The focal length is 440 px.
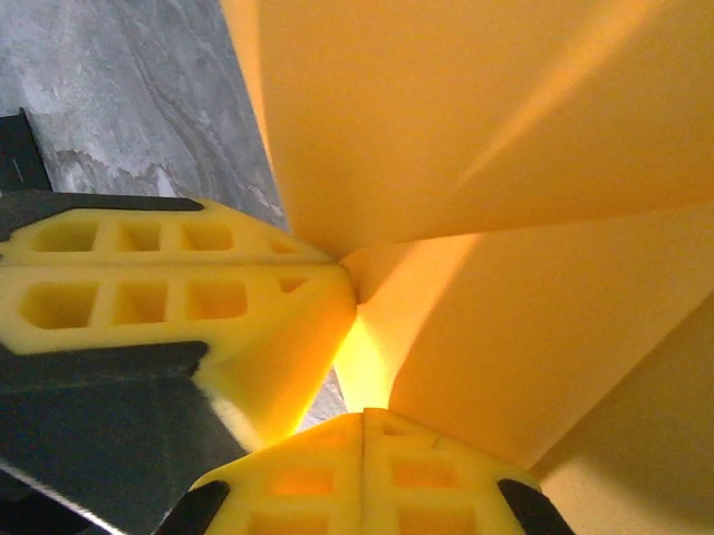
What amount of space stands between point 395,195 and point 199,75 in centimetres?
8.0

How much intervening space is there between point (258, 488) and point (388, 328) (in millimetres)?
38

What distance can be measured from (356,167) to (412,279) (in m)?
0.024

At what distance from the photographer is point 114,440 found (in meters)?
0.066

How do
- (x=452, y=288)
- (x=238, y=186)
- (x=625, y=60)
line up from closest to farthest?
(x=625, y=60)
(x=452, y=288)
(x=238, y=186)

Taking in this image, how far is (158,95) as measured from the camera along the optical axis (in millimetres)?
151

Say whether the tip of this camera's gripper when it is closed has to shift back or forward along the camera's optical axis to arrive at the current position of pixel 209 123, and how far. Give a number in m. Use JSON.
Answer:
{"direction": "forward", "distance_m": 0.035}

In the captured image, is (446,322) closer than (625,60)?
No

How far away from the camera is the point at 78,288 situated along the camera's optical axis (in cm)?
7.1

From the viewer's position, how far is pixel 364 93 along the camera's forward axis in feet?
0.254

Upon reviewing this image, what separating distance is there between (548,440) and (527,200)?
0.038 metres

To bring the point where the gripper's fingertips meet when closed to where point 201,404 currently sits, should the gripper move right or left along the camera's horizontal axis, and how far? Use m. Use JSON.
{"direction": "left", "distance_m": 0.025}

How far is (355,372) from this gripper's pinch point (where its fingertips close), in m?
0.015

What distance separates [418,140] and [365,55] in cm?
1.8

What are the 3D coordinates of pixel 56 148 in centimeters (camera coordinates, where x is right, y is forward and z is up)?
(-24.3, 34.6, 9.6)

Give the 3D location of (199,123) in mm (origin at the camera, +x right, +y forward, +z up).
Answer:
(-49, 133, 44)

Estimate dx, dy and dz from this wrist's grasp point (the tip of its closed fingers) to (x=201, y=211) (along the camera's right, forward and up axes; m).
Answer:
(-0.036, 0.002, 0.048)

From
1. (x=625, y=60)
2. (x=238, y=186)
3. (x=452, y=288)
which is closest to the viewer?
(x=625, y=60)

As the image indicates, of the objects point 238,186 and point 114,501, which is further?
point 238,186

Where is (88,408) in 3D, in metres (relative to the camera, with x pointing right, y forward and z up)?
(-0.038, 0.061, -0.020)

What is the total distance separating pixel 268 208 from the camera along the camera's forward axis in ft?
0.383

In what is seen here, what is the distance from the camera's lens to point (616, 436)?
6.1 cm

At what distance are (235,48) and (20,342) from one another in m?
0.077

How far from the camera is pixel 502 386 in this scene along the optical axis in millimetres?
70

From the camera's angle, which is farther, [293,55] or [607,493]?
[293,55]

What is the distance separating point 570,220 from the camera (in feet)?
0.187

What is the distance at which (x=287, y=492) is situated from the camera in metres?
0.069
